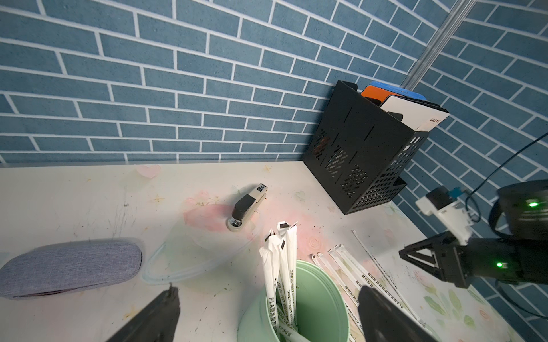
the on-screen vertical direction for getting the black perforated file holder at pixel column 362, row 148 to the mint-green cup is down
Camera depth of the stapler relative to the mint-green cup: farther.
The stapler is the target; the vertical direction the mint-green cup needs to travel in the image is up.
Carrying the mint-green cup to the stapler means a horizontal move to the left in the frame.
Horizontally in the image, the stapler is, relative to the grey pouch, to the right.
direction to move the black perforated file holder at pixel column 362, row 148 to reach the stapler, left or right: left
